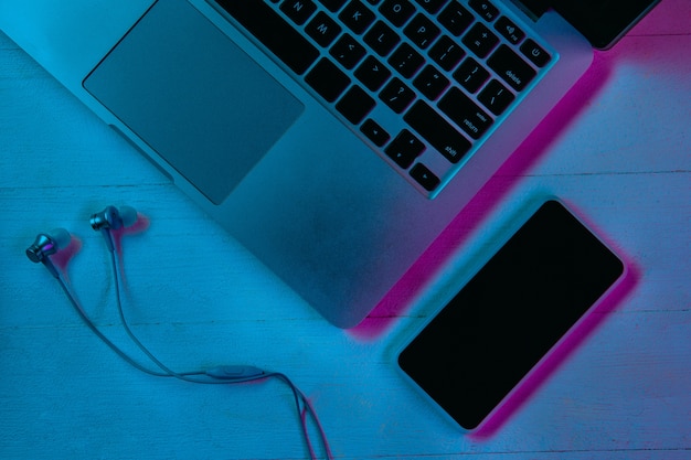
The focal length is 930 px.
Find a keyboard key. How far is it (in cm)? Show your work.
Location: (437, 131)
Endpoints: (411, 107), (463, 154)
Apparent size = √((463 - 411)² + (154 - 107)²) = 70 px
Real size ≈ 4.0 cm
Distance = focal length · real size / apparent size = 930 · 4.0 / 70 = 53.1 cm
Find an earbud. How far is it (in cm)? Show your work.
Location: (49, 247)
Endpoints: (35, 263), (63, 228)
Apparent size = √((63 - 35)² + (263 - 228)²) = 45 px
Real size ≈ 2.6 cm
Distance = focal length · real size / apparent size = 930 · 2.6 / 45 = 53.7 cm
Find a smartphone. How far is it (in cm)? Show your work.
Location: (511, 314)
Endpoints: (429, 396), (588, 231)
Apparent size = √((588 - 429)² + (396 - 231)²) = 229 px
Real size ≈ 14.1 cm
Distance = focal length · real size / apparent size = 930 · 14.1 / 229 = 57.3 cm
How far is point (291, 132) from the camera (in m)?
0.543
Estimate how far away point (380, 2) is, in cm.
53.0
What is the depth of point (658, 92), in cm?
58.0
